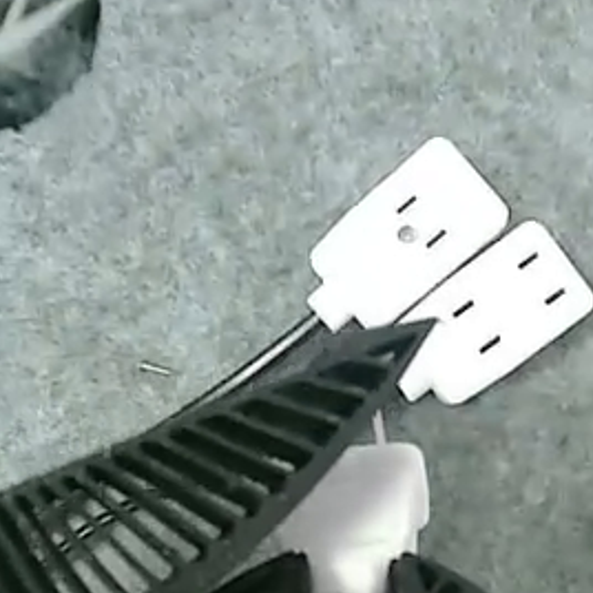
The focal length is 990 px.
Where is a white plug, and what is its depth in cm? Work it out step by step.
Position in the image: (518, 295)
Opposite edges: (449, 278), (517, 366)
Apparent size = √((517 − 449)² + (366 − 278)²) = 111 px
Actual size ≈ 3.0 cm
Distance from the camera = focal length × actual size / apparent size = 990 × 3.0 / 111 = 26.8 cm
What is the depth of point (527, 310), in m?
0.272
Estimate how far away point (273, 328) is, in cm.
28.4
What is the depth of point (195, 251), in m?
0.284
